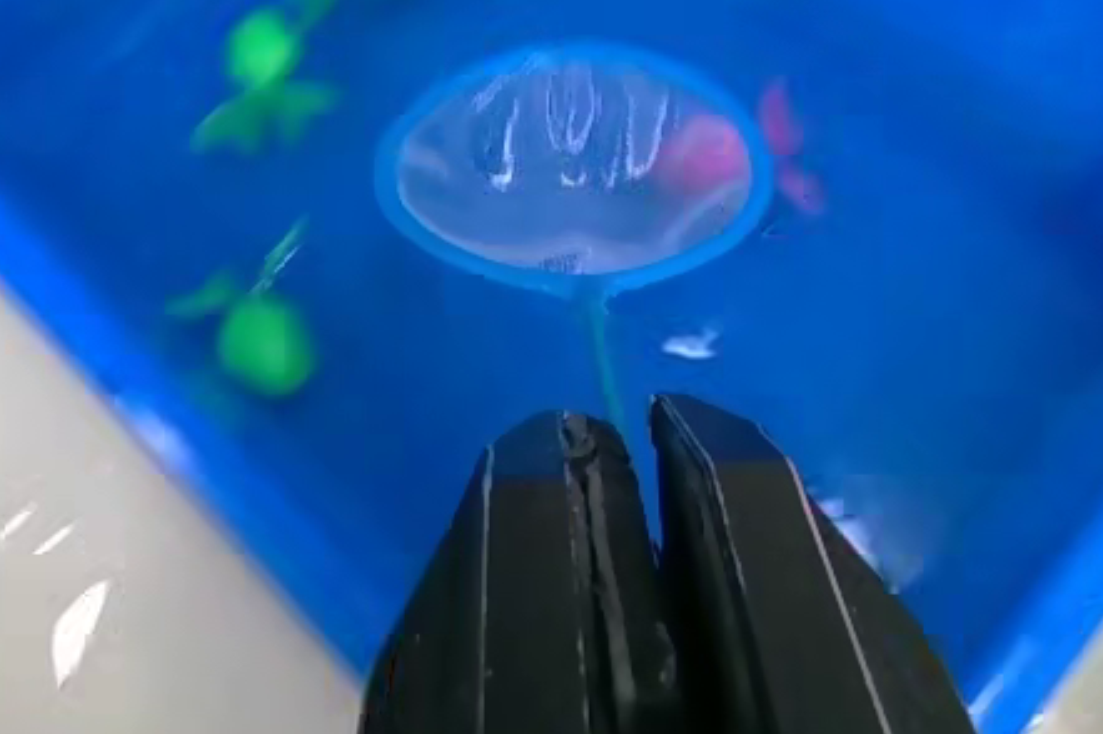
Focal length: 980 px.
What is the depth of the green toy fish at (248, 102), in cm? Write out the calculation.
Physical span ≈ 3.6 cm
Edge pixels: (203, 148), (303, 48)
Span in the image = √((303 − 203)² + (148 − 48)²) = 141 px
Depth = focal length × physical span ÷ span in the image = 980 × 3.6 ÷ 141 = 25.0 cm
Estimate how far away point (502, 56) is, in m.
0.237
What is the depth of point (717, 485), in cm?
7.1
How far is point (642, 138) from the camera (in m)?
0.199
